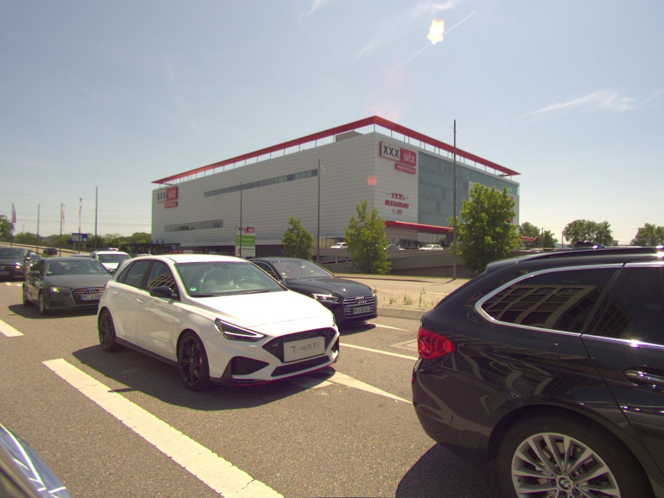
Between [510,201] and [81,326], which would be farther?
[510,201]

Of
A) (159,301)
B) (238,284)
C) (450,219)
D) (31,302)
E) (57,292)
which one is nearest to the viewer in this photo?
(159,301)

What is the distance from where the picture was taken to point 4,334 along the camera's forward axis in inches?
314

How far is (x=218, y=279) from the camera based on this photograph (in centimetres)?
630

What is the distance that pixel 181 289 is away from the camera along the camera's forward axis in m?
4.96

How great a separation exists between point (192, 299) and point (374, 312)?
3.92m

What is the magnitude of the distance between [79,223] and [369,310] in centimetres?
8260

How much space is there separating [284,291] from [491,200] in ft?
104

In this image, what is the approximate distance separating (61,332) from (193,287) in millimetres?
4700

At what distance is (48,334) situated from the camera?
793 cm

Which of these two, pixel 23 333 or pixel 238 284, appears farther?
pixel 23 333

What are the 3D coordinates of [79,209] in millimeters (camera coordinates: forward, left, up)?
(75926, 44798, 6828)

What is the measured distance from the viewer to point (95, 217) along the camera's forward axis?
206 ft

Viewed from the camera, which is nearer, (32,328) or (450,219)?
(32,328)

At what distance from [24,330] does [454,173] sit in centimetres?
2723

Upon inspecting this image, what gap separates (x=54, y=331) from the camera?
8.21 meters

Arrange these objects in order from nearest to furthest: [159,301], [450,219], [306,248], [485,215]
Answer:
[159,301] → [485,215] → [450,219] → [306,248]

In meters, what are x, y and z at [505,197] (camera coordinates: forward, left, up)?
(32.76, -14.01, 4.05)

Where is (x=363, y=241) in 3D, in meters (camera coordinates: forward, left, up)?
(42.39, -3.29, 0.73)

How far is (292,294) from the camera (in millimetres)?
5446

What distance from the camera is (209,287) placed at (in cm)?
618

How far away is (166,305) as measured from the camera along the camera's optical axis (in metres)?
4.99

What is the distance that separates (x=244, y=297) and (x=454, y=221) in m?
27.3
